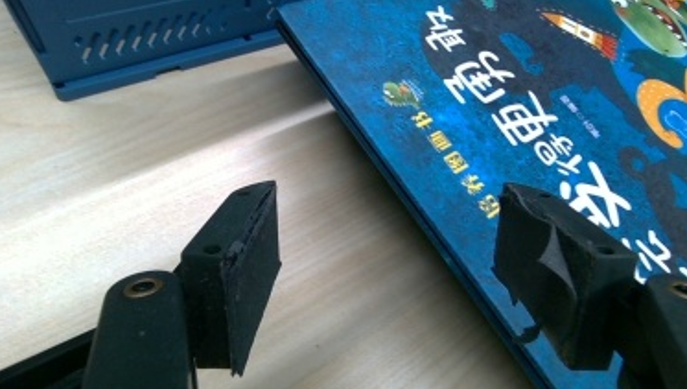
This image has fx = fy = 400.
Of the surface at (x=652, y=135) and the surface at (x=301, y=330), the one farther from the camera is the surface at (x=652, y=135).
Measured from the camera, the surface at (x=384, y=253) is 16.4 centimeters away.
By my estimate, the surface at (x=89, y=196) is 14.9 centimeters from the camera.
From the lens, the surface at (x=58, y=152) is about 15.4 centimeters away.
The surface at (x=413, y=345) is at a depth of 14.9 centimeters.
Taking depth into account, the surface at (x=58, y=152) and the surface at (x=384, y=253) are 13.2 centimeters apart.
In camera coordinates, the surface at (x=384, y=59) has a depth of 14.9 centimeters.
